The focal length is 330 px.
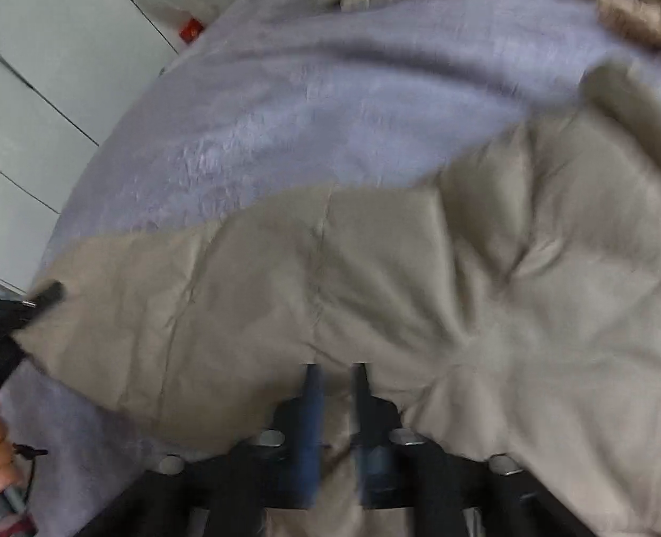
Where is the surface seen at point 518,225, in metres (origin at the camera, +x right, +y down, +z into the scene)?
(0.088, -0.022, 0.135)

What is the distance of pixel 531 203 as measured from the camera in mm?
139

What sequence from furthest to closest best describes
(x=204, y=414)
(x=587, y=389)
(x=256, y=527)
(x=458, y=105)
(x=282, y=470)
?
(x=458, y=105)
(x=204, y=414)
(x=587, y=389)
(x=282, y=470)
(x=256, y=527)

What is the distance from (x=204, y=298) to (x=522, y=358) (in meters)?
0.178

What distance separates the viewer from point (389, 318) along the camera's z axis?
14.2 centimetres

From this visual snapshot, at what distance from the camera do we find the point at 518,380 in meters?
0.113

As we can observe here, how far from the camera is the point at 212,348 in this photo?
0.170 meters

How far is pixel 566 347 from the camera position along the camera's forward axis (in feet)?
0.363

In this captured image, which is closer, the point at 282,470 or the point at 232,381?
the point at 282,470

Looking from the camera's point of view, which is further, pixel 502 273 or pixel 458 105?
pixel 458 105

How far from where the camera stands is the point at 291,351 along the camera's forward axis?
15.1cm

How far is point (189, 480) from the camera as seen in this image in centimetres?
6.1

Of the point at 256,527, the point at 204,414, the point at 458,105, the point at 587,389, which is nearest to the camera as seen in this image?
the point at 256,527

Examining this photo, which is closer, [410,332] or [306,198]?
[410,332]

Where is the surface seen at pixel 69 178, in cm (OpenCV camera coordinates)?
(-117.2, -43.0, 108.3)

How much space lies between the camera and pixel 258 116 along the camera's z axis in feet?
1.057

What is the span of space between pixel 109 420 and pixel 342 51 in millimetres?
463

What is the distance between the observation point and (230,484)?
0.058m

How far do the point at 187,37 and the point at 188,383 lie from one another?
6.409ft

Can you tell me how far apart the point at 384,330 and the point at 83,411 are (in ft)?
0.986

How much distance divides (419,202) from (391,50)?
242 mm

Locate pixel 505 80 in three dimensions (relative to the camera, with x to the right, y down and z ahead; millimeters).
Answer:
(146, -163, 215)

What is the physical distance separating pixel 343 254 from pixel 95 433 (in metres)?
0.272
